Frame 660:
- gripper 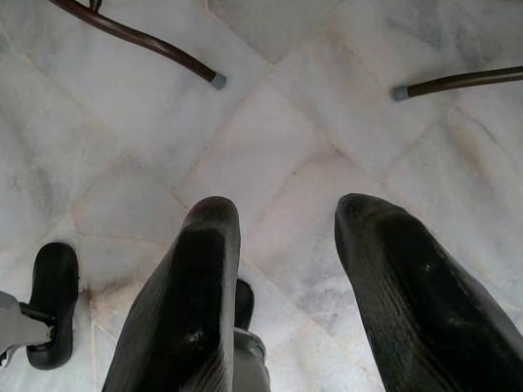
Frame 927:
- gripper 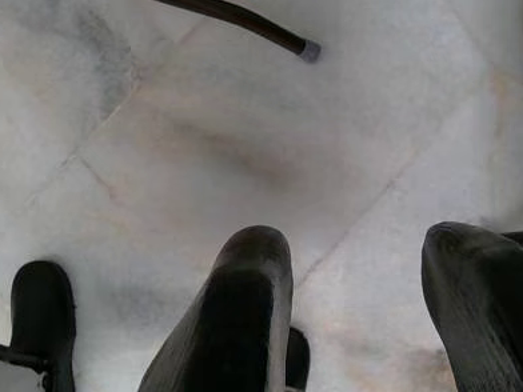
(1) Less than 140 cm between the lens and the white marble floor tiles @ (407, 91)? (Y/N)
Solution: Y
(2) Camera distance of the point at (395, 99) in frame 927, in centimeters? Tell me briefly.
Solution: Roughly 68.1 cm.
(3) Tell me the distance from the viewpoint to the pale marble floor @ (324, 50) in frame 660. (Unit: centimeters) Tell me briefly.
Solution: Approximately 73.0 cm.
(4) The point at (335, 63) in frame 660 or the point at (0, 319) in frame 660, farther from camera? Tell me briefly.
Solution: Probably the point at (335, 63) in frame 660.
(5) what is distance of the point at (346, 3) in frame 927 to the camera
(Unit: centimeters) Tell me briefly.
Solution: Maybe 70.5 cm.
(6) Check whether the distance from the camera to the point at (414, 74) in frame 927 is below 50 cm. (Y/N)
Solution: N
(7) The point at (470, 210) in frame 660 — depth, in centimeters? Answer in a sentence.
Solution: That's 70.3 cm.
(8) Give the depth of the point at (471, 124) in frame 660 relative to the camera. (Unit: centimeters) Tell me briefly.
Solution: 72.6 cm or so.
